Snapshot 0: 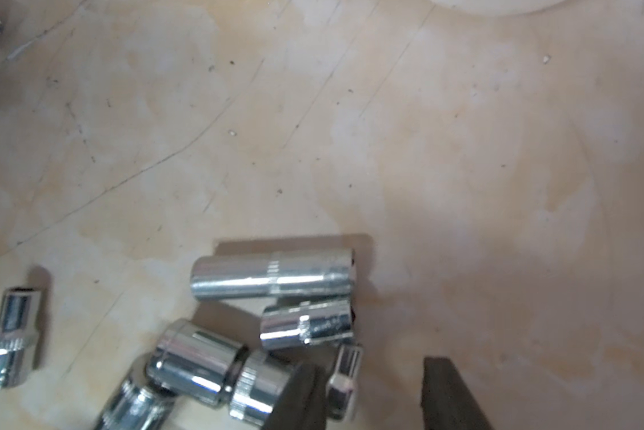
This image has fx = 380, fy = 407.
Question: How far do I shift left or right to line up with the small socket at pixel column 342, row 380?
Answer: Close to 0.8 cm to the left.

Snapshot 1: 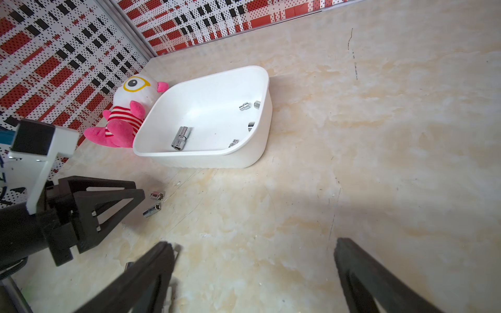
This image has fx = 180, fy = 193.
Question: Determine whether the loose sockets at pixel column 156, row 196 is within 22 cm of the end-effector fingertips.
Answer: no

